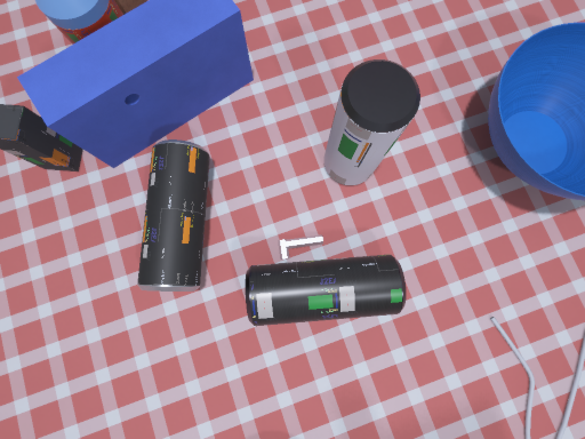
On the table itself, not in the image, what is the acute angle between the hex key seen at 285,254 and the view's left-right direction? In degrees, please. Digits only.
8
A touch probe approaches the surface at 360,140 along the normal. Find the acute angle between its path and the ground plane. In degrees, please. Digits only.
0
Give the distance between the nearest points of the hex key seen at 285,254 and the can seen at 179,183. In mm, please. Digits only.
71
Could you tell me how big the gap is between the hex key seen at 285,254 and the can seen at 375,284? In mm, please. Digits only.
10
